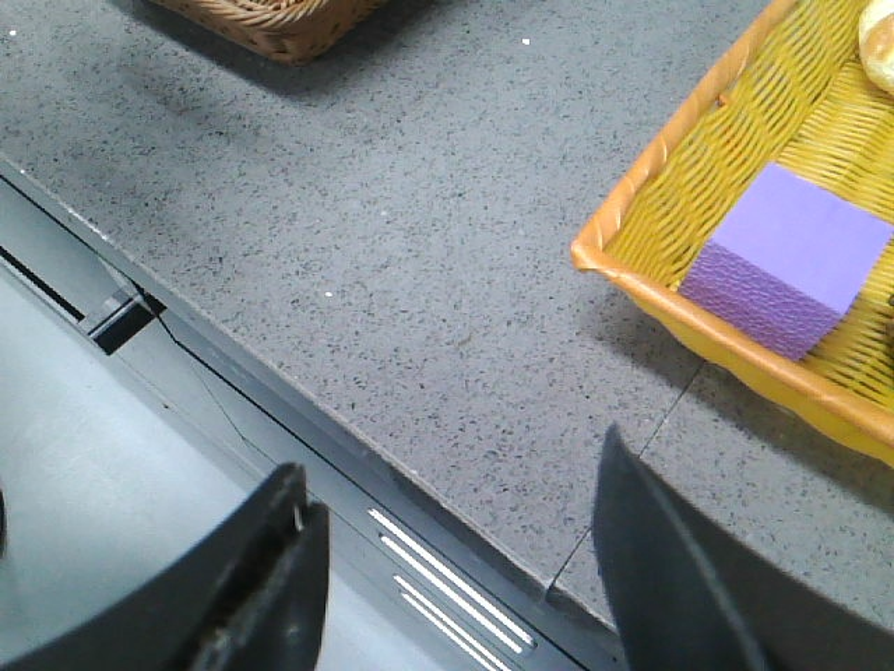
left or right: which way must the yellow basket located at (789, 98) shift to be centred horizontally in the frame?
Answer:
left
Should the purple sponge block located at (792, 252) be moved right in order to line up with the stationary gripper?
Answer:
No.
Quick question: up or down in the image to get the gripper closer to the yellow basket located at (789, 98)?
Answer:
up
